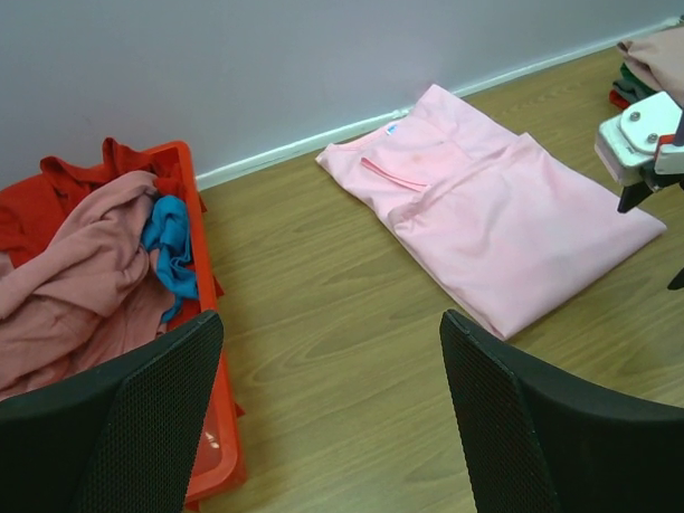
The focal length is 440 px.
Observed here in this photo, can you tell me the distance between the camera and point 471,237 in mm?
484

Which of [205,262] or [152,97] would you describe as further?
[152,97]

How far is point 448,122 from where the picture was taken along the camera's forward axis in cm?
61.8

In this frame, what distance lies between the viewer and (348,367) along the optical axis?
0.432 m

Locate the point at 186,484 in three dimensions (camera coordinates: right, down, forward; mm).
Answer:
(-42, 62, 117)

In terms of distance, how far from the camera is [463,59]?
26.39 inches

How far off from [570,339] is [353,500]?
252mm

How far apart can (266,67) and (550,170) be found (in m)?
0.385

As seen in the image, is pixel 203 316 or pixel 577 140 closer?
pixel 203 316

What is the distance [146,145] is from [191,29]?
0.554ft

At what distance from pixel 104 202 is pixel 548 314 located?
0.459 m

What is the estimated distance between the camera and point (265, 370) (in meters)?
0.442

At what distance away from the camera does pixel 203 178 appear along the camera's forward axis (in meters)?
0.651

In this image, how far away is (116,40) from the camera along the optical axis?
0.500 m

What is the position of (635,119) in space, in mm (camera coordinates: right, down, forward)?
(187, -88, 276)

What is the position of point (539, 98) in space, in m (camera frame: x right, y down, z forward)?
(0.297, -0.237, 0.656)

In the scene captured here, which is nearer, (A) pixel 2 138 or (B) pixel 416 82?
(A) pixel 2 138

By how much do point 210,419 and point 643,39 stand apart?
2.312ft

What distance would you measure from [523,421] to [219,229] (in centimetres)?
53.7

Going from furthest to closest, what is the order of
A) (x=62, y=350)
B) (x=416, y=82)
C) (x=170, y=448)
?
(x=416, y=82), (x=62, y=350), (x=170, y=448)

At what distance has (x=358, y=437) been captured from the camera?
15.28 inches

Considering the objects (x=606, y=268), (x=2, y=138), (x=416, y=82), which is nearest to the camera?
(x=606, y=268)

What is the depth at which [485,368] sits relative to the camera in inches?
4.03
